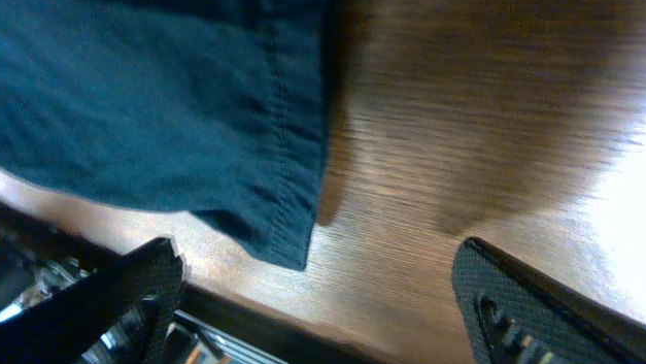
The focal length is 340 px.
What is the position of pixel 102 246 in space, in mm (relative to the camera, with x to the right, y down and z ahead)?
(-209, 62, 312)

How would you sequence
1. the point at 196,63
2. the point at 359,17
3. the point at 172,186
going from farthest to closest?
1. the point at 172,186
2. the point at 196,63
3. the point at 359,17

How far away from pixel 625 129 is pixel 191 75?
0.340 ft

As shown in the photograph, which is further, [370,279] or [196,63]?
[370,279]

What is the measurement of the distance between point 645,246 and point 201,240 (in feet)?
0.612

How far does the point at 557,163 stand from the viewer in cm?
7.5

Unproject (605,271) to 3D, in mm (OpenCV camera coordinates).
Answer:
(74, 23, 88)

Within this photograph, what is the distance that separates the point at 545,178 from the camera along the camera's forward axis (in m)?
0.078

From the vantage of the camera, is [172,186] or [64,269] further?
[64,269]

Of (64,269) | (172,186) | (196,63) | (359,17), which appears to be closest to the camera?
(359,17)

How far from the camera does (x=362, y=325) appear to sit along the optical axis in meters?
0.173

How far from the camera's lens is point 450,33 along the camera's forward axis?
0.067m

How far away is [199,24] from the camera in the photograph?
8.5cm

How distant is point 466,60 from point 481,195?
3.7 cm

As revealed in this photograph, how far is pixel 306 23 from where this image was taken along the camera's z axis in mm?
74

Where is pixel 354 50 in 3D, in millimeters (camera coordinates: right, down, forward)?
(7, -31, 78)

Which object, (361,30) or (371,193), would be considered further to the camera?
(371,193)

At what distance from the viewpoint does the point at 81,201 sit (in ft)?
0.810

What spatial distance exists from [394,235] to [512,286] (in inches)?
1.83

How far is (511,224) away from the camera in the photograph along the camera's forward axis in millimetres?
91

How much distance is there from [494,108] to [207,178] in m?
0.097

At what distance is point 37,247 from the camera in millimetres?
341

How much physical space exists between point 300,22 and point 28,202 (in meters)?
0.395
